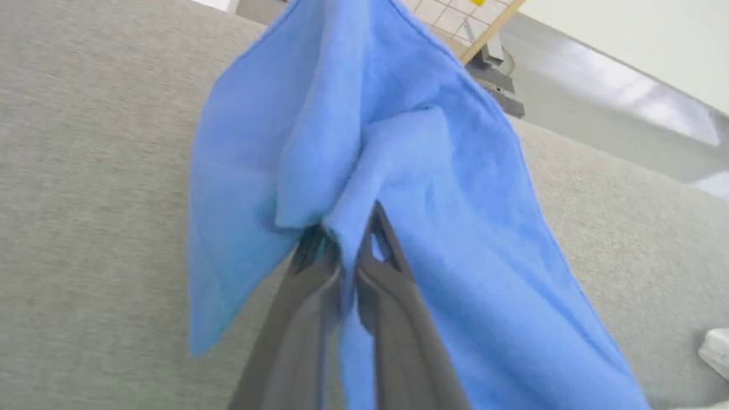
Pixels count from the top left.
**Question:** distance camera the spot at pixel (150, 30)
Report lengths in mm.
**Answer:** Depth: 221 millimeters.

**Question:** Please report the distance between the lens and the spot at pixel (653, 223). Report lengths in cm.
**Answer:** It's about 35.9 centimeters away.

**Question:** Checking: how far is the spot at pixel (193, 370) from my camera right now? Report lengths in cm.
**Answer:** 16.0 centimeters or so.

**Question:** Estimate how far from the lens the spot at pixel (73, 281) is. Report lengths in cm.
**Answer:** It's about 15.4 centimeters away.

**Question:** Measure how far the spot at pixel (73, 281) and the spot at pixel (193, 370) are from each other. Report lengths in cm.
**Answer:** ~5.9 centimeters

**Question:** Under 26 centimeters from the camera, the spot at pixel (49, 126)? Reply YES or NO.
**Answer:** YES

